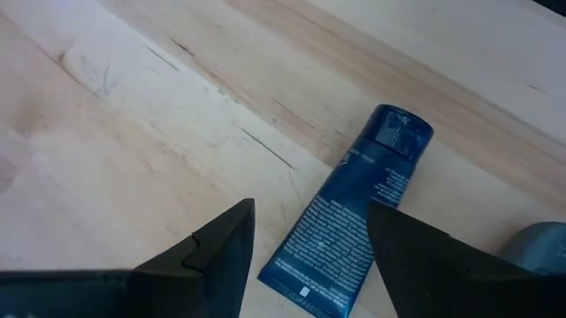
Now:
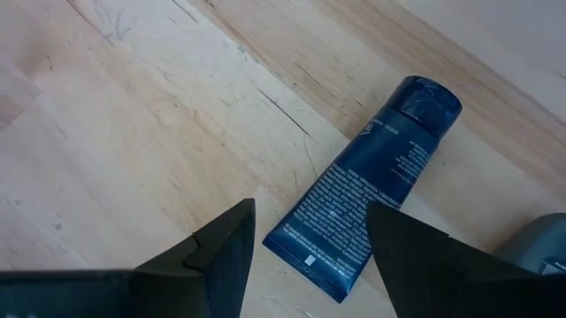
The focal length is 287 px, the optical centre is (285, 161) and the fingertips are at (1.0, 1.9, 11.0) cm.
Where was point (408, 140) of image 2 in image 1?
[384, 168]
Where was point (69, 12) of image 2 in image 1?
[60, 74]
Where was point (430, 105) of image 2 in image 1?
[401, 132]
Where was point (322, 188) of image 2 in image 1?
[308, 220]
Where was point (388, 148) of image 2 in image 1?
[366, 177]
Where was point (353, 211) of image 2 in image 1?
[340, 240]
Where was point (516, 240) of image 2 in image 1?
[506, 252]
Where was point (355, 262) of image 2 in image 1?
[349, 291]
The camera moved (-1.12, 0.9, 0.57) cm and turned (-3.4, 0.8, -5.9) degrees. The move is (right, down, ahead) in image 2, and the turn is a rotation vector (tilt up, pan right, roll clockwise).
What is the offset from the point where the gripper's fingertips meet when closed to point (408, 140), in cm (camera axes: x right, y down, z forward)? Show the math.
In image 1: (384, 168)
Lens distortion: small
Without the rotation = (384, 168) rotated by (3.4, -0.8, 5.9) degrees = (379, 161)
Disparity in x = 379 - 408 = -29 px
Pixels from centre = 379 - 285 = 94 px
Depth = (focal length · move right - pixels from centre · move ahead) / disparity = (287 · (-1.12) - 94 · 0.57) / (-29) = (-321.44 - 53.58) / (-29) = -375.02 / (-29) = 12.9 cm
Right of the camera = (x - centre x) · depth / focal length = (408 - 285) · 12.9 / 287 = 5.5 cm
Down from the camera = (y - centre y) · depth / focal length = (140 - 161) · 12.9 / 287 = -0.9 cm
From the fingertips = (right, down, depth) - fingertips = (5.5, -0.9, 12.9) - (1.0, 1.9, 11.0) = (4.5, -2.8, 1.9) cm
Between the fingers? no
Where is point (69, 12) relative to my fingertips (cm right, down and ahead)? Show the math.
In image 1: (60, 74)
Lens distortion: small
Without the rotation = (60, 74) rotated by (3.4, -0.8, 5.9) degrees = (60, 30)
Disparity in y = 30 - 12 = 18 px
Pixels from centre = 30 - 161 = -131 px
Depth = (focal length · move down - pixels from centre · move ahead) / disparity = (287 · 0.9 - (-131) · 0.57) / 18 = (258.3 - (-74.67)) / 18 = 332.97 / 18 = 18.5 cm
Right of the camera ≈ -14.1 cm
Down from the camera ≈ -9.7 cm
From the fingertips = (right, down, depth) - fingertips = (-14.1, -9.7, 18.5) - (1.0, 1.9, 11.0) = (-15.1, -11.6, 7.5) cm
Between the fingers? no
